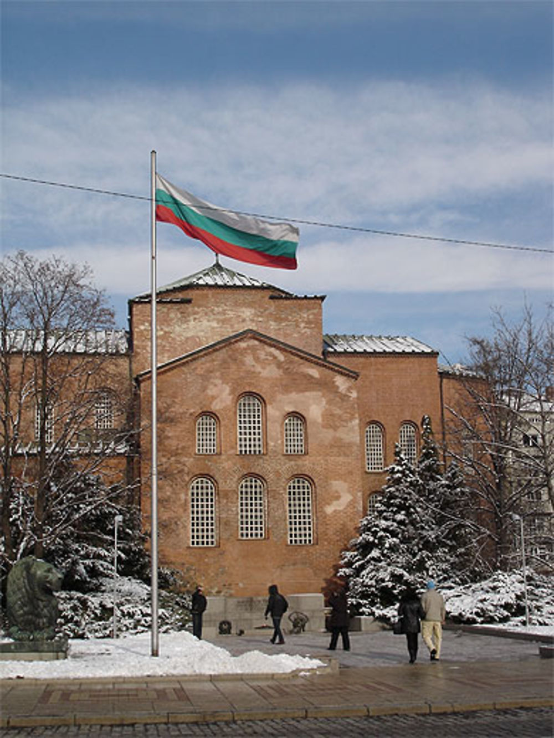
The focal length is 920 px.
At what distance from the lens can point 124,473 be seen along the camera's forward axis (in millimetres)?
40531

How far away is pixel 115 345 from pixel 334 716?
30.9 m

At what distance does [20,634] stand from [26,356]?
49.7ft

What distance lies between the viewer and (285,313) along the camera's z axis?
4656cm

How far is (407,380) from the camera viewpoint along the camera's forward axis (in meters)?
48.0

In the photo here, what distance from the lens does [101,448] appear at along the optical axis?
36031mm

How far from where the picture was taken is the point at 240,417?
41.6 meters

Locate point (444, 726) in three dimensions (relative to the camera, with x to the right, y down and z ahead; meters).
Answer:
(2.35, 5.03, 12.94)

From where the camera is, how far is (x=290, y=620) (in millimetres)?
32625

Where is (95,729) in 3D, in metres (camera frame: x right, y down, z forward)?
(-2.49, 4.95, 12.62)

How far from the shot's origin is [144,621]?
31531 millimetres

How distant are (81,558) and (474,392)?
18262 mm

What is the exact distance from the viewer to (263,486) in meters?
40.9

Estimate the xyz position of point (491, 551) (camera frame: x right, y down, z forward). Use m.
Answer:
(9.65, 8.22, 41.53)

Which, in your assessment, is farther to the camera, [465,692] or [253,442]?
[253,442]

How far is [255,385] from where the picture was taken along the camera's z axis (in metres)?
41.8

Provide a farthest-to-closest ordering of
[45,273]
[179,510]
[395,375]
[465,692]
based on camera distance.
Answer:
[395,375] > [179,510] > [45,273] > [465,692]

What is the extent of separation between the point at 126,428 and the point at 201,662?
75.9ft

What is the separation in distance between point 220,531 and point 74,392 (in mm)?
9030

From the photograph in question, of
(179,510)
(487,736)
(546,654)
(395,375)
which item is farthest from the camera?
(395,375)

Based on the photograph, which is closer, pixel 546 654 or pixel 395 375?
pixel 546 654

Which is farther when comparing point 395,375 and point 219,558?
point 395,375

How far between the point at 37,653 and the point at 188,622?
48.4 feet
